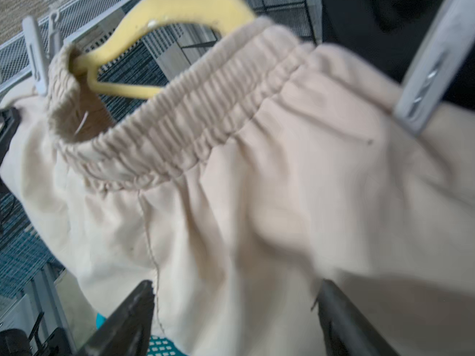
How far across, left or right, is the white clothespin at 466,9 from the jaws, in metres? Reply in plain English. The left/right gap between the gripper fingers and the white clothespin at 466,9 measures 0.078 metres right.
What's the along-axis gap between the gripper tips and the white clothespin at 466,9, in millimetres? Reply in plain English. The white clothespin at 466,9 lies ahead of the gripper tips, along the gripper axis, by 34 millimetres.
